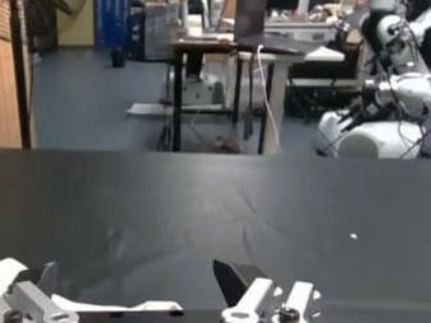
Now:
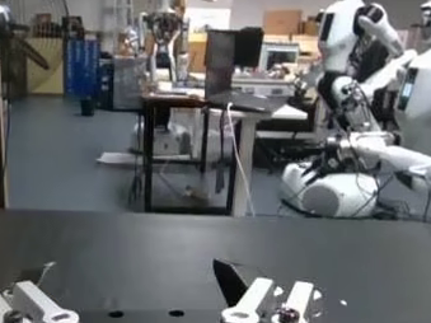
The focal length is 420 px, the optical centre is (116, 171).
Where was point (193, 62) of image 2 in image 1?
[227, 6]
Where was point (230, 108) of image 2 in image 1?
[261, 51]
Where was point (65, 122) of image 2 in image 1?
[95, 74]
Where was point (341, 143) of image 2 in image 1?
[380, 85]
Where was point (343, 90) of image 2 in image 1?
[390, 31]
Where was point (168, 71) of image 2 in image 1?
[200, 17]
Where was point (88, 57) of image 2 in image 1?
[119, 6]
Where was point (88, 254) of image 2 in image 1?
[97, 189]
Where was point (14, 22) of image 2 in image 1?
out of view
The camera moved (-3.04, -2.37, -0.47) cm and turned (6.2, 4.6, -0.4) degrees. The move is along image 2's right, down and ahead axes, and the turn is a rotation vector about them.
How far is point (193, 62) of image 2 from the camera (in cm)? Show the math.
Match in image 1: (227, 6)
Lens distortion: small
With the camera's turn undone = (227, 6) rotated by (-6.2, -4.6, 0.4) degrees = (189, 59)
Shift in x = 189 − 193 = -4 px, too small to triangulate
Depth by eye ≈ 406.9 cm
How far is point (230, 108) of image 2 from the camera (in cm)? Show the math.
Match in image 1: (261, 51)
Lens distortion: small
With the camera's turn undone = (261, 51) rotated by (-6.2, -4.6, 0.4) degrees = (222, 102)
Shift in x = 222 − 230 = -8 px, too small to triangulate
Depth by eye ≈ 149.6 cm
